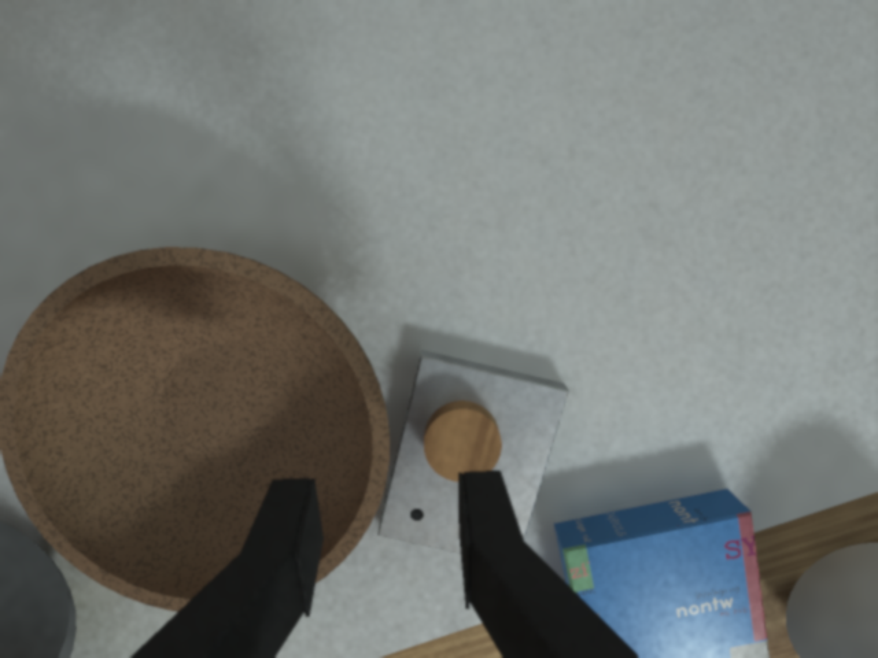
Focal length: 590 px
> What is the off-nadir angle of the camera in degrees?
12°
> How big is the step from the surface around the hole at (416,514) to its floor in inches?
0.2 inches
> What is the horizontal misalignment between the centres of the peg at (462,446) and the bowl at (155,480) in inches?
3.0 inches
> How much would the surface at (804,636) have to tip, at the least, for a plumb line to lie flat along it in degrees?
0°
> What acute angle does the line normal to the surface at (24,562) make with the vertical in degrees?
90°
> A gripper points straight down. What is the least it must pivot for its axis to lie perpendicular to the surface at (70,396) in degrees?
46°
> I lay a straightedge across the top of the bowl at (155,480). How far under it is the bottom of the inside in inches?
1.1 inches
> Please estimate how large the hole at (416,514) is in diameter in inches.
0.2 inches
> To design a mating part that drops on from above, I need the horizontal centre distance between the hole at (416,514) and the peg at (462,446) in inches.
1.2 inches
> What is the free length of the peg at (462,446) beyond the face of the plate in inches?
0.3 inches
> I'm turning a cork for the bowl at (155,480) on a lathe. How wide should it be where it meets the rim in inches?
3.9 inches
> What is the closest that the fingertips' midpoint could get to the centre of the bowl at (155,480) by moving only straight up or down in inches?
2.2 inches
